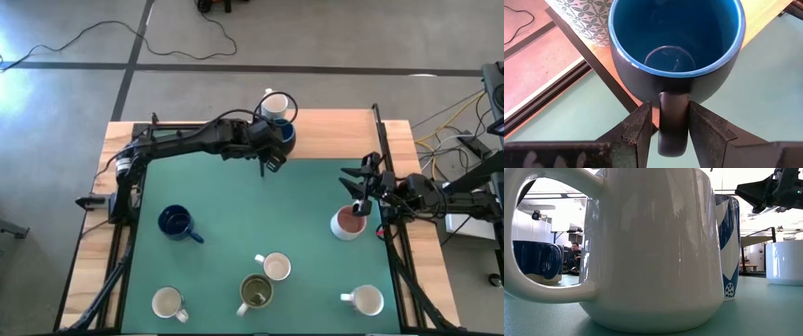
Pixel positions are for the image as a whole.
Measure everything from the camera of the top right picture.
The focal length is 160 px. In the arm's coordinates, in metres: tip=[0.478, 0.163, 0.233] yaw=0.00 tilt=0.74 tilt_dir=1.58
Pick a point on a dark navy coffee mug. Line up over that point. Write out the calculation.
Dark navy coffee mug: pixel (676, 32)
Where the gripper would land: (669, 107)
Offset right in the picture ≈ 0.010 m
Offset up in the picture ≈ 0.071 m
Picture right, in the arm's axes = (cos(yaw), sin(yaw)) = (cos(0.00), sin(0.00)) = (1.000, 0.000)
Picture up, in the arm's axes = (-sin(yaw), cos(yaw)) = (0.000, 1.000)
Move = offset right × picture right + offset up × picture up = 0.010 × (1.000, 0.000) + 0.071 × (0.000, 1.000) = (0.010, 0.071) m
Goal = tip + move = (0.478, 0.163) + (0.010, 0.071) = (0.488, 0.234) m
Length of the move = √(0.010² + 0.071²) = 0.072 m
Lined up before moving (within 0.02 m)? 0.072 ≥ 0.02, so no
